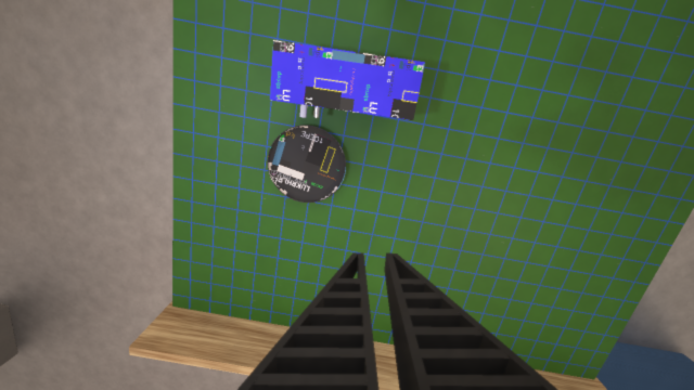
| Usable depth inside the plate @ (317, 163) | 1.3 cm |
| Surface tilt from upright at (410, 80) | 90° |
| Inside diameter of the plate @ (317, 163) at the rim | 14.3 cm |
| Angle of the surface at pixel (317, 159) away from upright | 90° |
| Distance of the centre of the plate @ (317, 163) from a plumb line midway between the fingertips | 11.6 cm |
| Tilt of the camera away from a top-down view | 17° |
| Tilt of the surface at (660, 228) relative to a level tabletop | 0° |
